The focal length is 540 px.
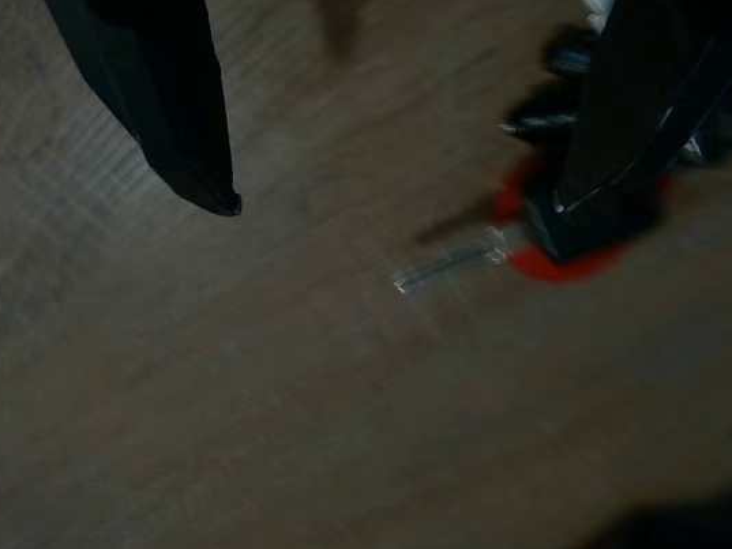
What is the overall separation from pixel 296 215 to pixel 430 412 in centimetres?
10.1

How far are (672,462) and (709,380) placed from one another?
50 millimetres

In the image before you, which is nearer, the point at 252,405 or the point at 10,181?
the point at 10,181

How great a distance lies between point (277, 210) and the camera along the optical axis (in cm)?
17.0

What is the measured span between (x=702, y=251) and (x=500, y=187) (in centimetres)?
7.2

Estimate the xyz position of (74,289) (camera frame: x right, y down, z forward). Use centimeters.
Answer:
(-10.5, 0.5, 19.0)

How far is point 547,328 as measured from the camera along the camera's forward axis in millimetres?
195

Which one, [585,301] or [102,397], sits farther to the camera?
[102,397]

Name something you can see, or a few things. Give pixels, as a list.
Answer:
- keys (555, 224)

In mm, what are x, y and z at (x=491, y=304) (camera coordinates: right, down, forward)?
(44, 10, 189)

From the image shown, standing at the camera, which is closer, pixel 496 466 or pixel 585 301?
pixel 585 301

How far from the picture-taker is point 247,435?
0.230 metres

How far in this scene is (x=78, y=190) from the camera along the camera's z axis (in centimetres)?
16.8

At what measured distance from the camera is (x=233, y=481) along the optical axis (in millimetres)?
249

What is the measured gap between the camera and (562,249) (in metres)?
0.154

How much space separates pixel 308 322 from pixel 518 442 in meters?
0.106

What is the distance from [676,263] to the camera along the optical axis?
17.9cm

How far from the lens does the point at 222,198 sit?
95 mm
